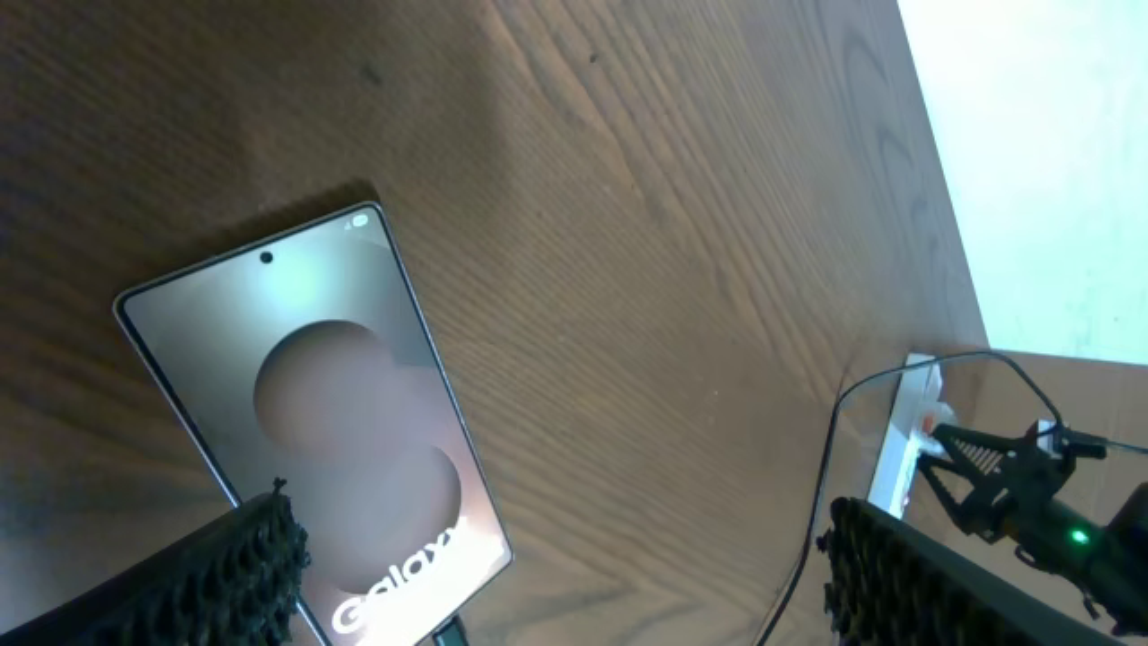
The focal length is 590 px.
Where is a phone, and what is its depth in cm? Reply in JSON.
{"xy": [280, 334], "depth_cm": 17.2}
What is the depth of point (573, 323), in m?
0.273
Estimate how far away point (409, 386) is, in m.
0.204
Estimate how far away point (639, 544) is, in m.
0.334
